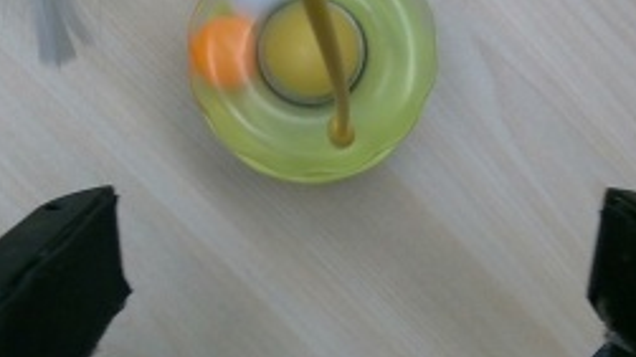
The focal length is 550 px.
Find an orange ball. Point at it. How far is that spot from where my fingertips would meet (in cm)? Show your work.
Where the fingertips would meet: at (351, 209), depth ≈ 11.2 cm
Orange ball: at (221, 44), depth ≈ 18.8 cm
Ahead = object depth - fingertip depth = 18.8 - 11.2 = 7.6 cm
Right of the fingertips ≈ -3.8 cm
Down from the fingertips ≈ -5.2 cm
Total distance = √(ahead² + right² + down²) = √(7.6² + (-3.8)² + (-5.2)²) = 10.0 cm
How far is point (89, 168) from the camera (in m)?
0.23
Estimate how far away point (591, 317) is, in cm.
26.0
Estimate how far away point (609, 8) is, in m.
0.26
